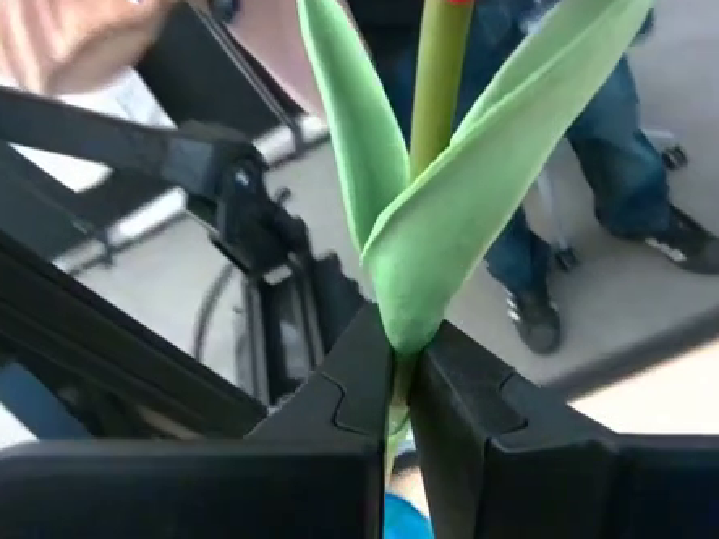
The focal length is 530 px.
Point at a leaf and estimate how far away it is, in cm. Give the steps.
Pixel: (361, 118)
Edge pixels: (326, 112), (386, 98)
Size in pixels = sqrt((386 - 326)^2 + (112 - 98)^2) = 62 px
Physical size: about 1.1 cm
Depth = focal length * physical size / size in pixels = 530 * 1.1 / 62 = 9.4 cm
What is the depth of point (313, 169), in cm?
230.5
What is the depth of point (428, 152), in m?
0.087
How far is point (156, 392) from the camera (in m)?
0.227
